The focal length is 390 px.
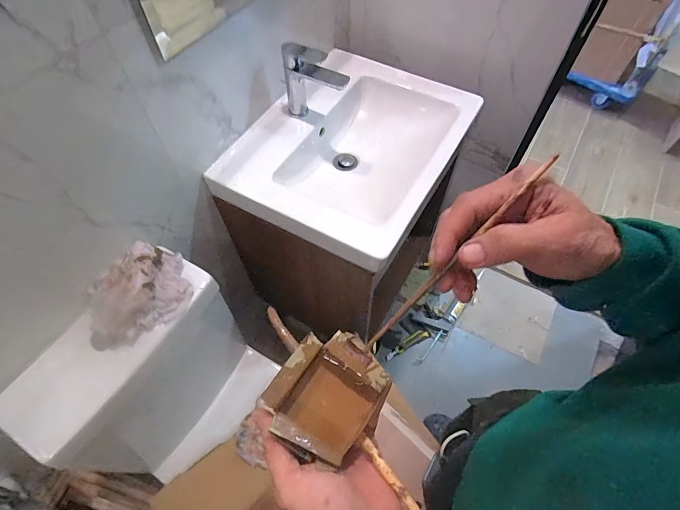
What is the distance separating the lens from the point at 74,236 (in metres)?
0.633

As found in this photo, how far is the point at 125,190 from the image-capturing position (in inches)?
27.33

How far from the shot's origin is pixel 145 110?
66.1cm

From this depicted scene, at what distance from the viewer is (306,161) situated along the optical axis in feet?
3.218

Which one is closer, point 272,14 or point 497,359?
point 272,14

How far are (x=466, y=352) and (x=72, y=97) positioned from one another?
1440 mm

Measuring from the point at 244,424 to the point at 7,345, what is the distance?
0.456 m

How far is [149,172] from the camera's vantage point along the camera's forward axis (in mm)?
732

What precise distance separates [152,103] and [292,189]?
308 mm

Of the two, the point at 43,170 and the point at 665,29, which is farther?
the point at 665,29

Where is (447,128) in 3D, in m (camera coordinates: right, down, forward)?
(0.266, -0.314, 0.950)

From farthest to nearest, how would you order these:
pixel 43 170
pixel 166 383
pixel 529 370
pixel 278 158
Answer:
pixel 529 370 > pixel 166 383 > pixel 278 158 > pixel 43 170

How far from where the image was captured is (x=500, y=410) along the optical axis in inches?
24.75

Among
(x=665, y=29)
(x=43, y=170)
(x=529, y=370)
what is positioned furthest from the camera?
(x=665, y=29)

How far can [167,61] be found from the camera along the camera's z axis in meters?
0.631

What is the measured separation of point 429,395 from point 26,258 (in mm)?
1320

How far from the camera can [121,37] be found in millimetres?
557

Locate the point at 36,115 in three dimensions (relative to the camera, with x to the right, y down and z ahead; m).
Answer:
(-0.402, -0.184, 0.513)

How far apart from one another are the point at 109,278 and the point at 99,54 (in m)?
0.384

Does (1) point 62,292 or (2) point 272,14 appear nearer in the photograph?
(1) point 62,292

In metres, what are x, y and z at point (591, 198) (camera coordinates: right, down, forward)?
(1.341, -0.302, 2.042)

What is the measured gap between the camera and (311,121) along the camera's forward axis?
949 millimetres

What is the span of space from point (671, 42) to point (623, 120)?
1.388 ft
